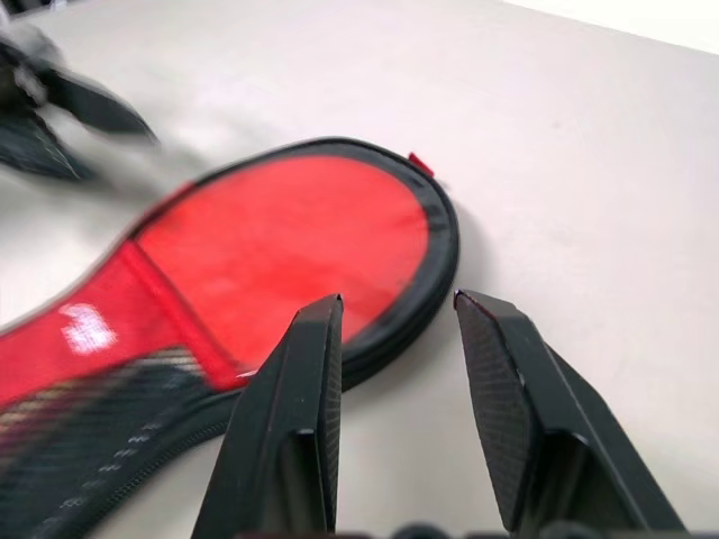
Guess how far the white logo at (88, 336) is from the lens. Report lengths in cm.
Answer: 21.1
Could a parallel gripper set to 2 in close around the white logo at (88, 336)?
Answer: Yes.
